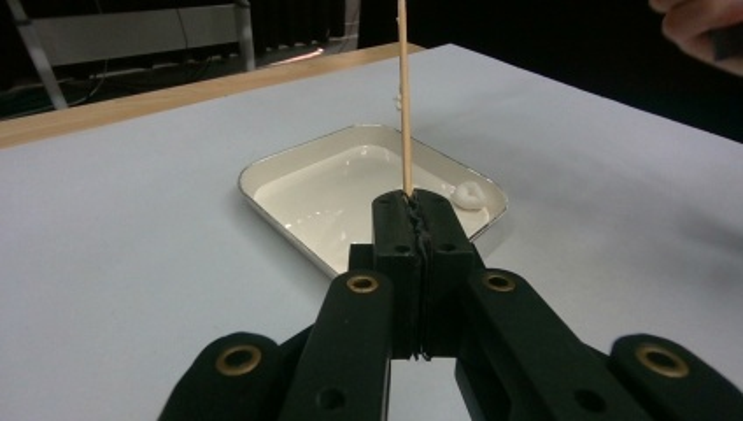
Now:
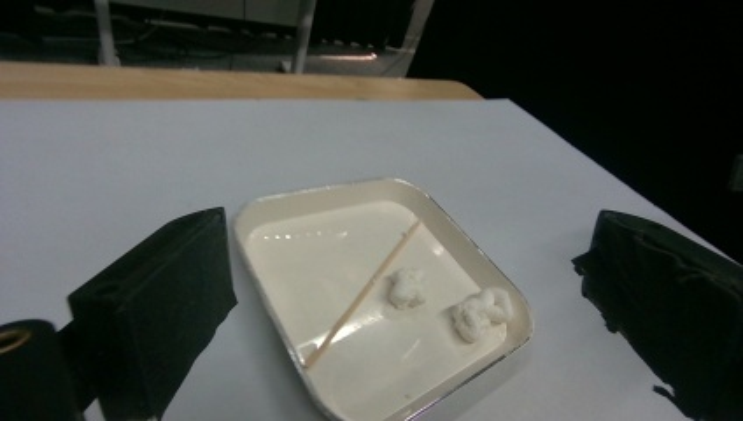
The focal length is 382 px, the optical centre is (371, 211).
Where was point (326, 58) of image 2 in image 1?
[276, 64]
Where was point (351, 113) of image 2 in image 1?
[311, 87]
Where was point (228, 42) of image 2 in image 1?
[177, 76]
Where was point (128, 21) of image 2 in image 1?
[75, 82]
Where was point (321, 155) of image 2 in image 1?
[295, 125]
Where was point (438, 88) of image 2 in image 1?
[385, 51]
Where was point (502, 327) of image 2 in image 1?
[483, 211]
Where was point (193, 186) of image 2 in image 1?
[195, 173]
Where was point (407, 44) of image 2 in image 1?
[348, 30]
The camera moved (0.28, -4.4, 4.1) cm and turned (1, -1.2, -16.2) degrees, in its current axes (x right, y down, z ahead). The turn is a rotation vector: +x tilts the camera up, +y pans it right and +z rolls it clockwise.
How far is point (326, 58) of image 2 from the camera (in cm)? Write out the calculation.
In image 1: (276, 64)
Lens distortion: small
Without the rotation = (276, 64) rotated by (-1, 1.2, 16.2) degrees = (328, 53)
Disparity in y = 53 - 58 = -5 px, too small to triangulate
Depth ≈ 209.0 cm
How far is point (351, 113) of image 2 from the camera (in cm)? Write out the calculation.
In image 1: (311, 87)
Lens distortion: small
Without the rotation = (311, 87) rotated by (-1, 1.2, 16.2) degrees = (355, 84)
Disparity in y = 84 - 113 = -29 px
Pixels from centre = 84 - 211 = -127 px
Depth = (focal length · move down - pixels from centre · move ahead) / disparity = (382 · (-4.4) - (-127) · 4.1) / (-29) = (-1680.8 - (-520.7)) / (-29) = -1160.1 / (-29) = 40.0 cm
